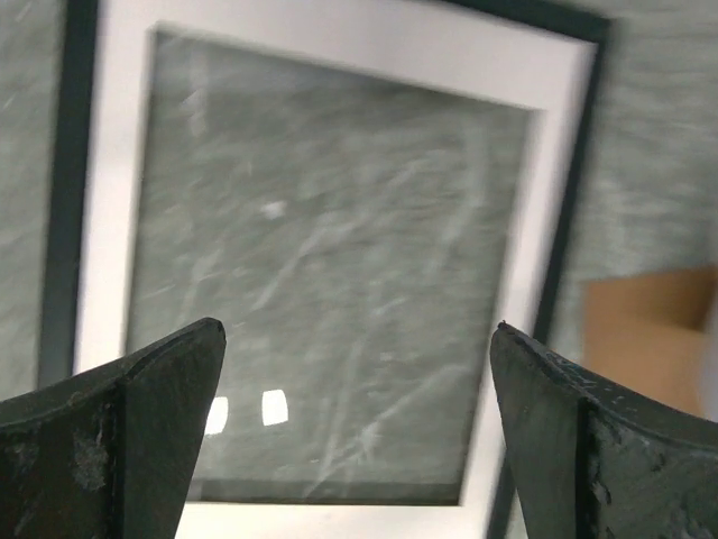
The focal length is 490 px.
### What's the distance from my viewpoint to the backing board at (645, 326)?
Approximately 40.3 centimetres

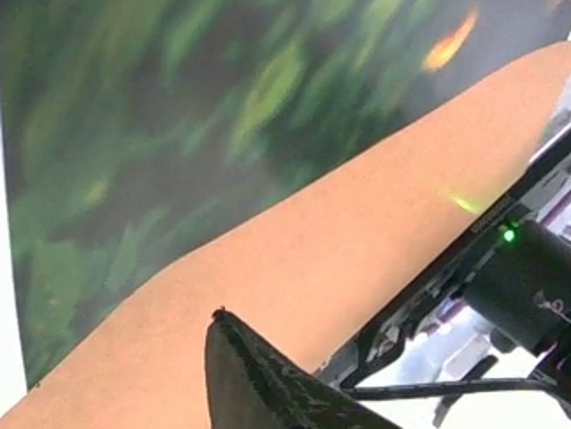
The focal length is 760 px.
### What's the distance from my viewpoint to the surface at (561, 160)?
Approximately 50.0 centimetres

